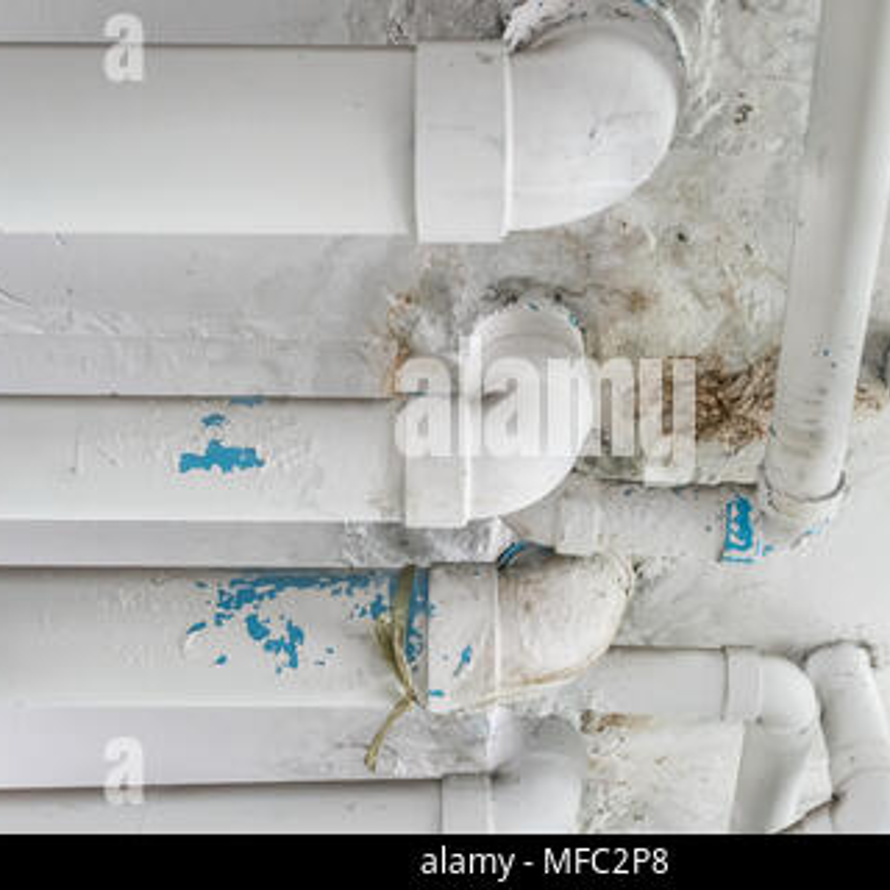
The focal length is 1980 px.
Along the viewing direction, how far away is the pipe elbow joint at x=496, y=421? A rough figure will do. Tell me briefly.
1.6 m.

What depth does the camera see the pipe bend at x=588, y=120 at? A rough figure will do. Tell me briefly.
About 1.4 m from the camera.

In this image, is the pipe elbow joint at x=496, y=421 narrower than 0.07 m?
no

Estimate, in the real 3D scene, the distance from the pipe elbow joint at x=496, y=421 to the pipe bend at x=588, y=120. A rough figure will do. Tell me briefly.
Estimated: 0.3 m.

